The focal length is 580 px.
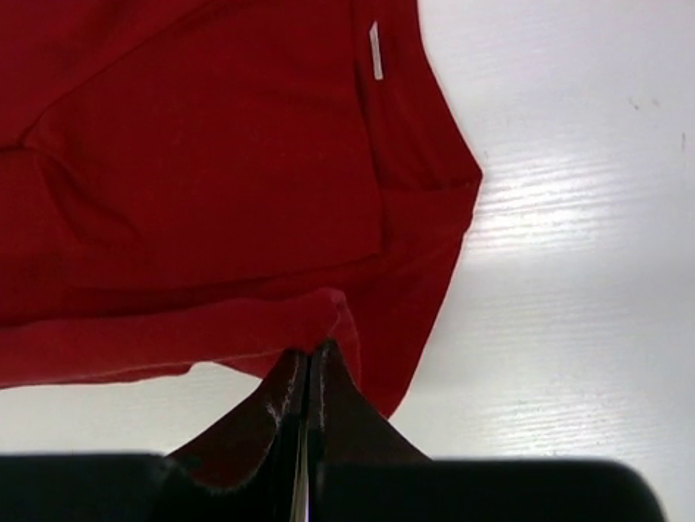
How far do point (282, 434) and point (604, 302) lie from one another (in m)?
0.27

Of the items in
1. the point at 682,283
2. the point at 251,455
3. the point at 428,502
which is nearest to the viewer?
the point at 428,502

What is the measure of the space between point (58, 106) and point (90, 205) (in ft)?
0.19

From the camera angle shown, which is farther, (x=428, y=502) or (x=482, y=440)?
(x=482, y=440)

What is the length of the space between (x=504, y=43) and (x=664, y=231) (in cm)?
13.0

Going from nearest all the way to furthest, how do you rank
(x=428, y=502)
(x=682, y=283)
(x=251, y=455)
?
(x=428, y=502) < (x=251, y=455) < (x=682, y=283)

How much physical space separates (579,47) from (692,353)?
0.562 ft

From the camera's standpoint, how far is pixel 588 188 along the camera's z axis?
309 millimetres

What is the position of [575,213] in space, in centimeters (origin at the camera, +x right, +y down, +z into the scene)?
(12.1, -2.5, 31.1)

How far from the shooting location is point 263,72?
0.32 meters

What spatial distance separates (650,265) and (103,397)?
318mm

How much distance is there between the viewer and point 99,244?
0.33m

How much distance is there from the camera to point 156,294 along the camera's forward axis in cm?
33.1

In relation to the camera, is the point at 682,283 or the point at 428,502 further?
the point at 682,283

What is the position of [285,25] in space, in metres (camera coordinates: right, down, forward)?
(-0.033, -0.125, 0.312)

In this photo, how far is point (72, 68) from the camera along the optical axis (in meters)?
0.33

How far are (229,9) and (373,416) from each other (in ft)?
0.92

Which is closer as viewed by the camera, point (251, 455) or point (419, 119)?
point (251, 455)

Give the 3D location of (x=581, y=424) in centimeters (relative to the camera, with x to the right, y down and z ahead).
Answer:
(12.6, 8.8, 31.3)

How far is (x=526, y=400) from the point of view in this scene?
1.037 ft

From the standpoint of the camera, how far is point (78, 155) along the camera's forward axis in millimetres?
328

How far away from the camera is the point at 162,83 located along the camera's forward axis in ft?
1.06

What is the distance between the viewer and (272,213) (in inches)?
12.53
